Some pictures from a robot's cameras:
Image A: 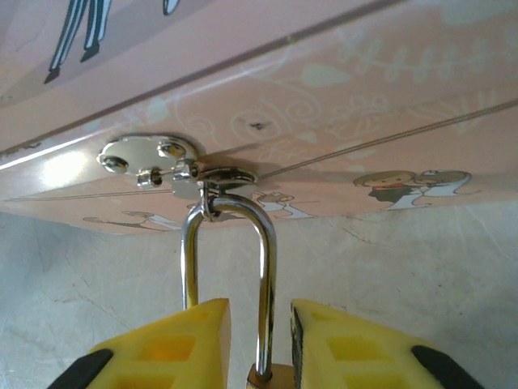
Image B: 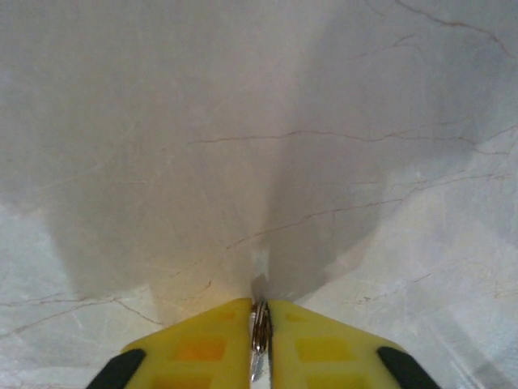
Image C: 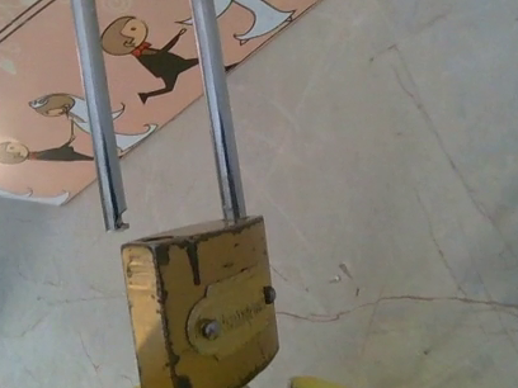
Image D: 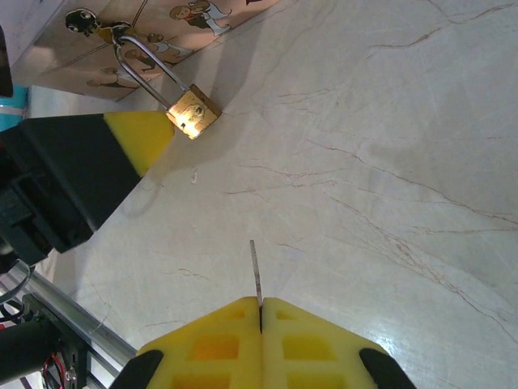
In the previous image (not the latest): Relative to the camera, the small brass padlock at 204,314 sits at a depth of 7.5 centimetres.
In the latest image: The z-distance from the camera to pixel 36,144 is 13.4 centimetres.
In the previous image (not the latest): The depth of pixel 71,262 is 18.0 centimetres.
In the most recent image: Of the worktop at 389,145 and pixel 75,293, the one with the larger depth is pixel 75,293.
